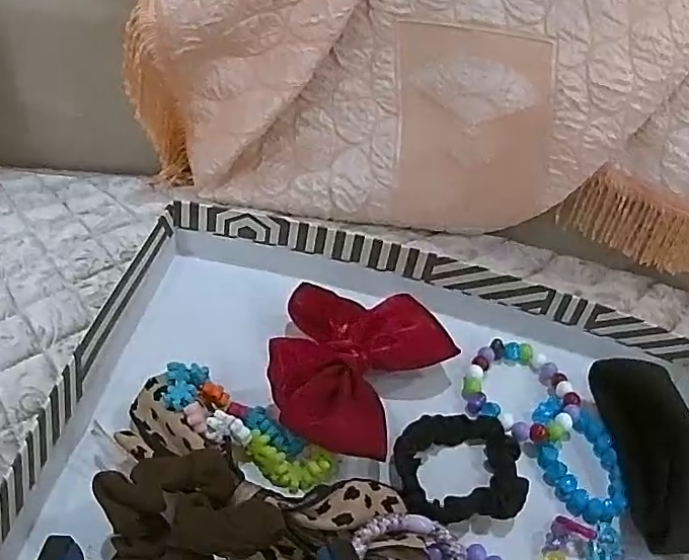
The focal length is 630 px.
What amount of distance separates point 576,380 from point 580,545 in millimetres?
107

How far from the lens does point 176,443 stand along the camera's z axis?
23.4 centimetres

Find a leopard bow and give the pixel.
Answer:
(334, 509)

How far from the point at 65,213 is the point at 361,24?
9.04 inches

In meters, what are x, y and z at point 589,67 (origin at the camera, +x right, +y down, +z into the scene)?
(0.155, -0.135, 0.351)

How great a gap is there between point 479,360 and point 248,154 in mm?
200

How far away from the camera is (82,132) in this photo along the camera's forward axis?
0.443 meters

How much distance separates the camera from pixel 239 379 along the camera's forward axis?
11.40 inches

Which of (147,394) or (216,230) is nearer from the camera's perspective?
(147,394)

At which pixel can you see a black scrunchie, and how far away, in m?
(458, 468), 0.274 m

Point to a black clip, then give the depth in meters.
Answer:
[651,455], 0.268 meters

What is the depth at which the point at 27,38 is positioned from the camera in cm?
40.0

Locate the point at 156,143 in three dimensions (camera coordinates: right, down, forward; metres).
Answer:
(-0.122, -0.096, 0.404)

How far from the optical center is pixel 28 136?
445 mm

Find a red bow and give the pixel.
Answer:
(340,364)

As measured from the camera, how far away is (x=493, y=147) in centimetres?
38.4

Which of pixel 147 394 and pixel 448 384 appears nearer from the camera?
pixel 147 394

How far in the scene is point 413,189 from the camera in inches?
15.86

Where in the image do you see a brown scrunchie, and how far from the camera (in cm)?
[173, 531], 18.3 cm

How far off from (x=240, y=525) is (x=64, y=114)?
36.8 centimetres

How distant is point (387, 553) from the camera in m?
0.209

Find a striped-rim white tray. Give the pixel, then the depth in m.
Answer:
[53,444], 0.222 m
